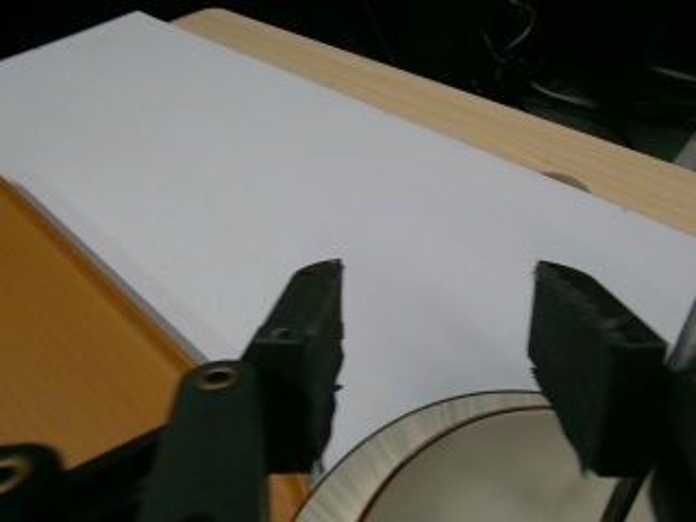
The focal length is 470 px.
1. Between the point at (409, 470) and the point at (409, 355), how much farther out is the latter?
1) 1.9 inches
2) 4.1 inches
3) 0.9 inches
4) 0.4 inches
2
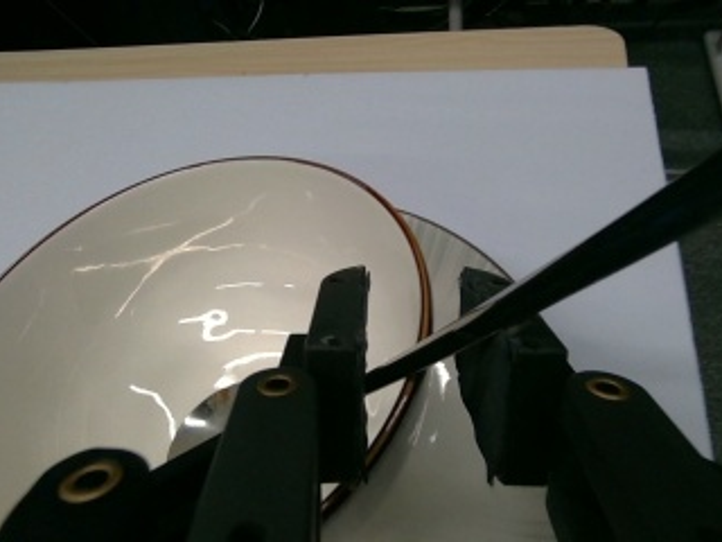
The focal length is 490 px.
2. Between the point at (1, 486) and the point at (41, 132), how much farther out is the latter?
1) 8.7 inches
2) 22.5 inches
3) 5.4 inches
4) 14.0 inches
1
